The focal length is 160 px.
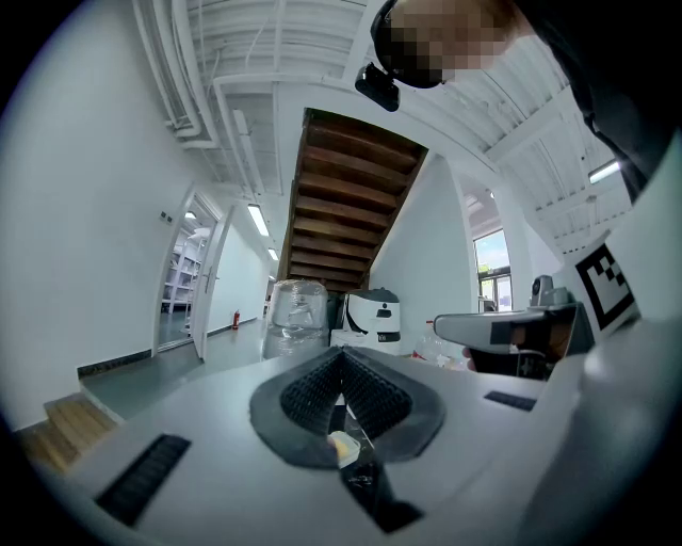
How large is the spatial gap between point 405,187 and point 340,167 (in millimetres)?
761

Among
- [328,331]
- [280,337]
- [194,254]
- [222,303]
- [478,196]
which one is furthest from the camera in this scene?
[222,303]

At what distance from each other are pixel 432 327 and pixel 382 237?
138.0cm

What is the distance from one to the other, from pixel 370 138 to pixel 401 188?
2.142 feet

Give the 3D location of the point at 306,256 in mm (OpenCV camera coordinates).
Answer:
(-508, -211, 2297)

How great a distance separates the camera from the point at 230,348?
6.701 feet

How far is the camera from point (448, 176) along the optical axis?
1.229 metres

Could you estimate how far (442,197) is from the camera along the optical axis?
1.297m

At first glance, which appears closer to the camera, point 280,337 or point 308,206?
point 280,337

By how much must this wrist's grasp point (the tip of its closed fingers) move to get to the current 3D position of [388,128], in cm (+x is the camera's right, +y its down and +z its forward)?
(39.5, -127.8, 97.7)

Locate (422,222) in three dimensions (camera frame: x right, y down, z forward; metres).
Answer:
(0.853, -0.512, 1.555)

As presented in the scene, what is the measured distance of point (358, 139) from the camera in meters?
1.265

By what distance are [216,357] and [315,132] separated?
2750 mm

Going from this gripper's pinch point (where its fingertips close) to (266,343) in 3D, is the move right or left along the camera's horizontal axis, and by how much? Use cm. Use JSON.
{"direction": "left", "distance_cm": 64.7}

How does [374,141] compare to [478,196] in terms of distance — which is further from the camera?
[478,196]

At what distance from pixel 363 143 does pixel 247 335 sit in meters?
3.791

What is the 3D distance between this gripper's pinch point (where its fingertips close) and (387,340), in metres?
1.490

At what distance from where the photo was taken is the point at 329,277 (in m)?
2.518

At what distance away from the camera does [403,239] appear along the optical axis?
185.8 cm

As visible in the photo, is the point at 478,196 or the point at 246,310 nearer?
the point at 478,196

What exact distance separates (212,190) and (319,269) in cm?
200.9

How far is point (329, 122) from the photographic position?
1.209m

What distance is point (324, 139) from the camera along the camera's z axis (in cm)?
129.1

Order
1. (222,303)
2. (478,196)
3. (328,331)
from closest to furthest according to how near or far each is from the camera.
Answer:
(328,331) < (478,196) < (222,303)

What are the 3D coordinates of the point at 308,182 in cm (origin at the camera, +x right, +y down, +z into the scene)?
(-34.1, -91.4, 153.2)

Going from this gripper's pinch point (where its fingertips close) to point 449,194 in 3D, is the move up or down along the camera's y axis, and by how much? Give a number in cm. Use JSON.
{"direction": "up", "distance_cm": 74.5}

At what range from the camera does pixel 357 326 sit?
1431 millimetres
